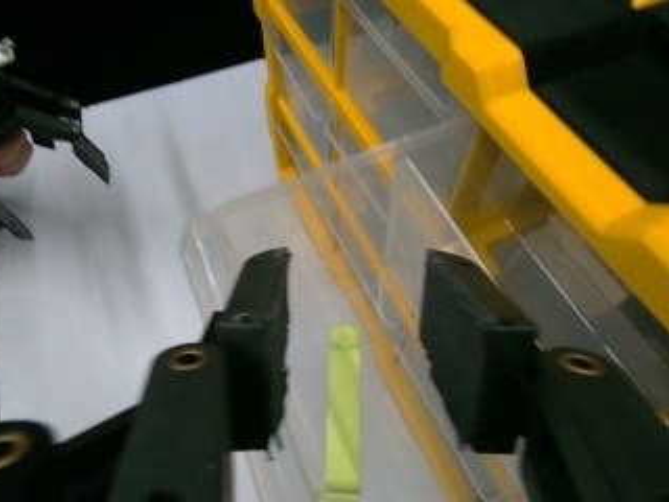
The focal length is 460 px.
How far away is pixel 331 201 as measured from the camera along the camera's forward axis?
15.7cm

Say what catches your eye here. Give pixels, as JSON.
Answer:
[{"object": "lime-green strip", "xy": [343, 408]}]

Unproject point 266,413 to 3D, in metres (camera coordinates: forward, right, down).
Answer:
(0.076, -0.012, 0.027)

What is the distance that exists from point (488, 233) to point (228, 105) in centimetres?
46.3

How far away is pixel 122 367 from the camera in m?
0.41

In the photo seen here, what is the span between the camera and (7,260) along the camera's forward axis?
1.516 feet

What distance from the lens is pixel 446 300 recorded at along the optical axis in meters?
0.09

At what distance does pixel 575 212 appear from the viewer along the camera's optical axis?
0.417 feet

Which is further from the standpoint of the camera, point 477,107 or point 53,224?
point 53,224

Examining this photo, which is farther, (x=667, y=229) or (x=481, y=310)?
(x=667, y=229)

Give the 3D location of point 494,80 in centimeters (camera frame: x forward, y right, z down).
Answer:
(14.5, 5.0, -5.4)

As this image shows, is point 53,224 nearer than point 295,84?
No

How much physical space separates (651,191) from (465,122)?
5.9cm

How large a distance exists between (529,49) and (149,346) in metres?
0.39

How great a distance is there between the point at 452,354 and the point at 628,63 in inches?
5.19

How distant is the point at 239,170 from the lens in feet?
1.76

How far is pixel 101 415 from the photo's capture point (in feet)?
1.27

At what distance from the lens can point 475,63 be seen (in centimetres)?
14.5
